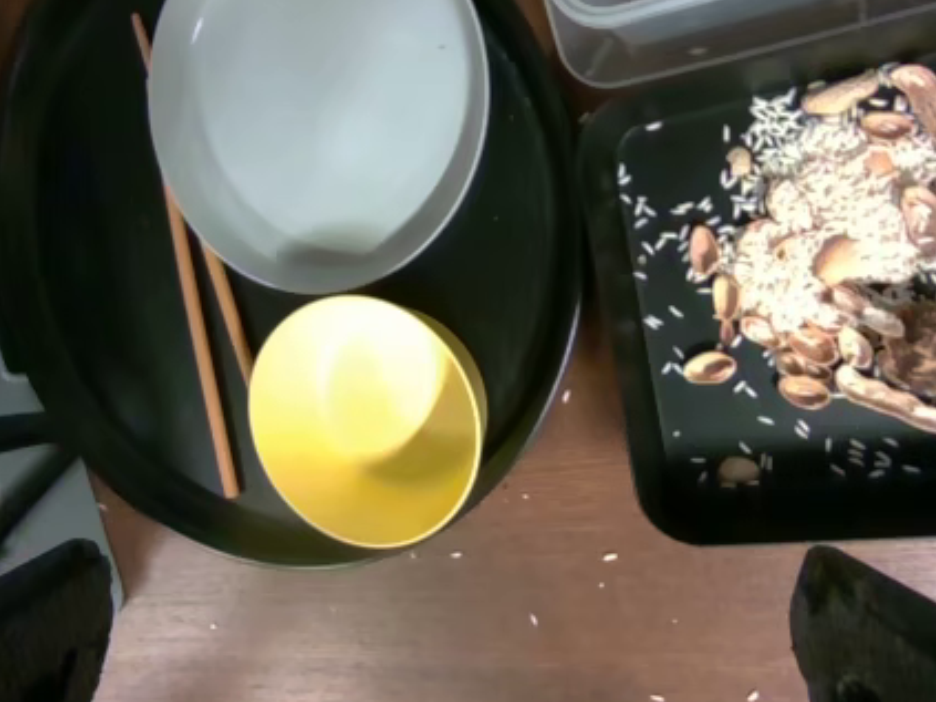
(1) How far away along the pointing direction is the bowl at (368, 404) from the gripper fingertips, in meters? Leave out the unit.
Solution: 0.252
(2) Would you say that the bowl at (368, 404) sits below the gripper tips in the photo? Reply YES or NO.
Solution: NO
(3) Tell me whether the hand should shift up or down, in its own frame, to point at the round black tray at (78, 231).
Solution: down
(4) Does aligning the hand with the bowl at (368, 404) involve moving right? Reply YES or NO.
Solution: NO
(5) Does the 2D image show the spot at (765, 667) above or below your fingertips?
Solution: below
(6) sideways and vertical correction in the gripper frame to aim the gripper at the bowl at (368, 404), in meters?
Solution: left 0.043; down 0.127
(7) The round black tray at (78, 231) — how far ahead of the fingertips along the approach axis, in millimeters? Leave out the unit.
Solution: 343
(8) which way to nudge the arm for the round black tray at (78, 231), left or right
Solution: left
